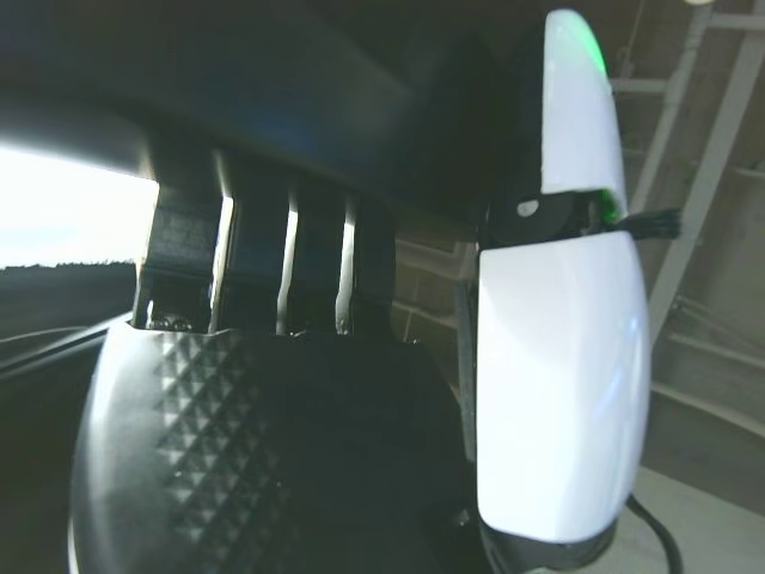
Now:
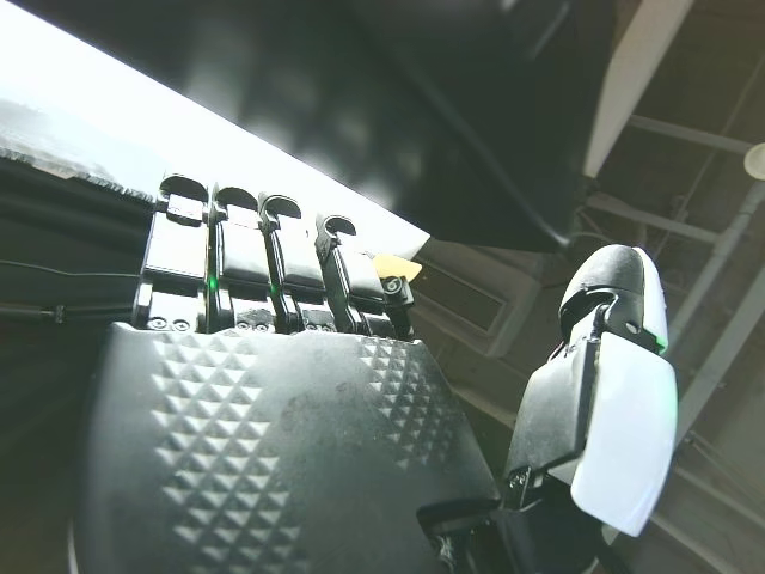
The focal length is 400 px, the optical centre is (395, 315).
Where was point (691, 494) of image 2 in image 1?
[690, 355]
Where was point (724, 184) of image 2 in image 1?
[665, 20]
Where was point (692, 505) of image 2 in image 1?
[693, 366]
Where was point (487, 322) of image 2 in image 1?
[450, 243]
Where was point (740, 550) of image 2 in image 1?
[746, 396]
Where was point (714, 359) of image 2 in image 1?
[688, 217]
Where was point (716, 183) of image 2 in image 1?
[656, 22]
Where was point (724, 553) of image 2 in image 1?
[732, 402]
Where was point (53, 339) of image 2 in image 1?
out of view
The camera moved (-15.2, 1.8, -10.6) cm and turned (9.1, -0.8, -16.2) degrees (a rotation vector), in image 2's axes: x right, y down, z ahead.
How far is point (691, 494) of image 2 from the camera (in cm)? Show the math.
Same point in image 1: (690, 355)
Lens distortion: too large to triangulate
Depth ≈ 208.2 cm
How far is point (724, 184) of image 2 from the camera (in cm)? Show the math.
Same point in image 1: (665, 20)
Lens distortion: too large to triangulate
Depth ≈ 200.1 cm
